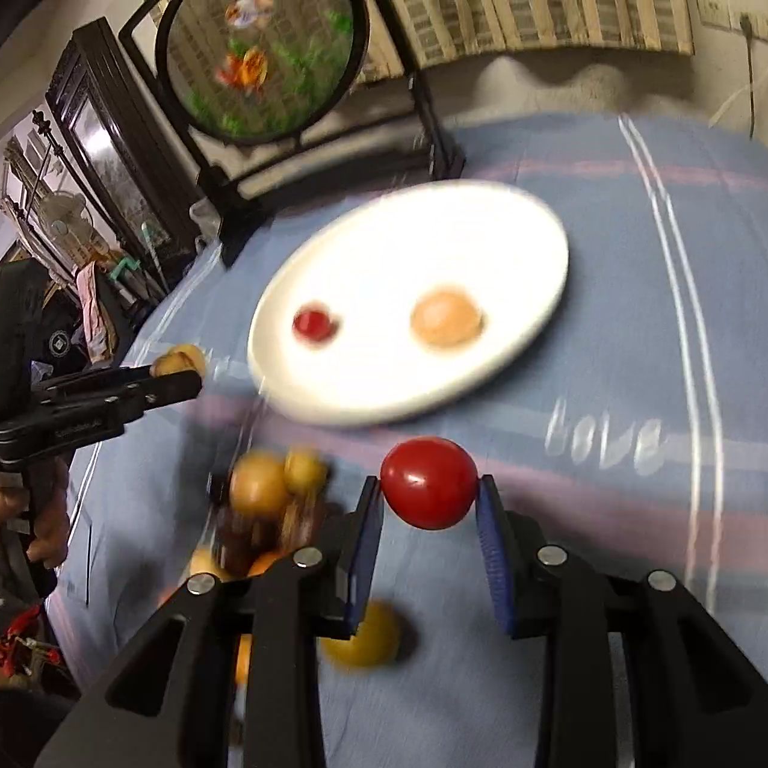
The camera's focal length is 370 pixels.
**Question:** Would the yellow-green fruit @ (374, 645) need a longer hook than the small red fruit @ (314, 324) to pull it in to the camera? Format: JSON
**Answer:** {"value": "no"}

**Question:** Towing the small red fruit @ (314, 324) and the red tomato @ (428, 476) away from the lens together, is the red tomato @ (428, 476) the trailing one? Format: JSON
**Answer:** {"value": "yes"}

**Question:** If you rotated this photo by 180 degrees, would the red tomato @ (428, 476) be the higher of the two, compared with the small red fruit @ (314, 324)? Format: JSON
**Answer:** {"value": "yes"}

